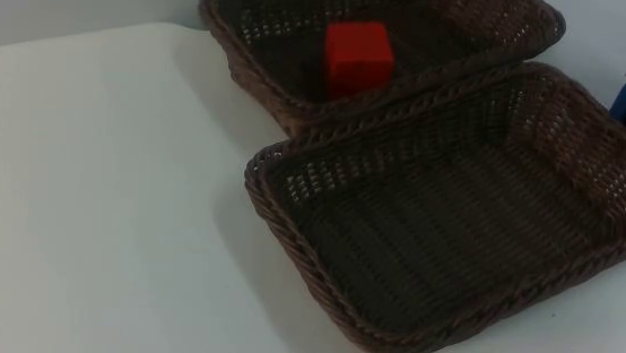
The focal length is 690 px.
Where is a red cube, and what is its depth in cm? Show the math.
Pixel: (358, 51)
Endpoints: (327, 61), (393, 61)
Size in the image = 393 - 327 = 66 px
Physical size: about 5.4 cm
Depth = focal length * physical size / size in the image = 690 * 5.4 / 66 = 56.5 cm
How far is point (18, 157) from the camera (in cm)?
58.0
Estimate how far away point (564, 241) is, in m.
0.532
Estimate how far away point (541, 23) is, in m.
0.626
